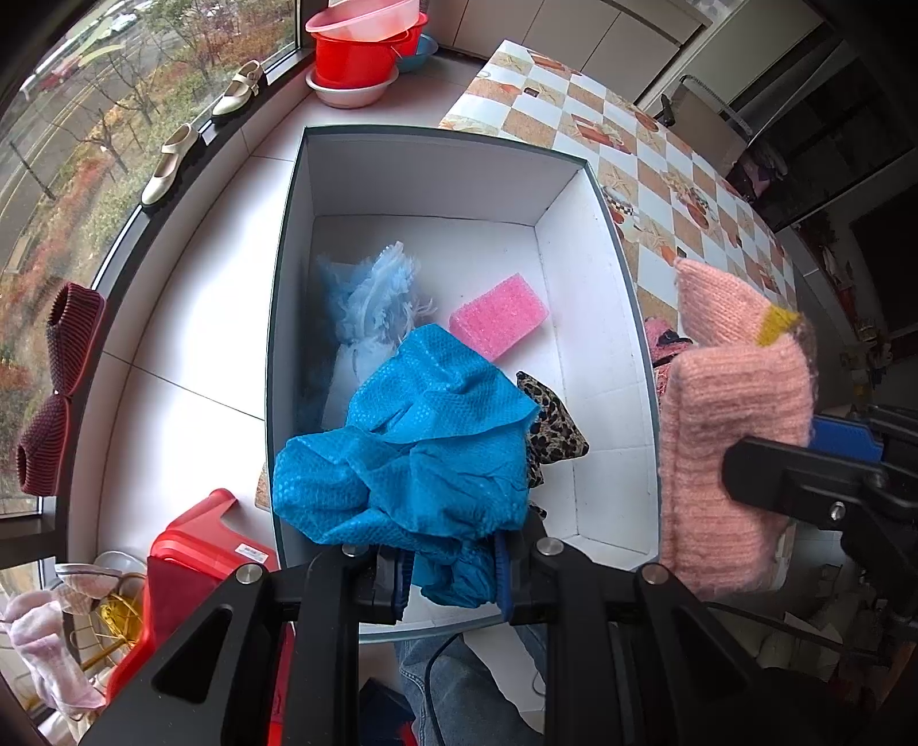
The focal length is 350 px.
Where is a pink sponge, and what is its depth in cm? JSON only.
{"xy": [498, 315], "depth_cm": 24.9}
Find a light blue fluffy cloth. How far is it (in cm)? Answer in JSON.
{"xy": [376, 298], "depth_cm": 20.5}
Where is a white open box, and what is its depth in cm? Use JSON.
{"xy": [596, 321], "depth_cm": 22.8}
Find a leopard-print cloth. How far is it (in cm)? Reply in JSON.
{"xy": [553, 424], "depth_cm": 20.3}
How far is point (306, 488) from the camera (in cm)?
6.9
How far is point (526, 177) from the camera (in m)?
0.231
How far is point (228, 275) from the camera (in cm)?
74.3
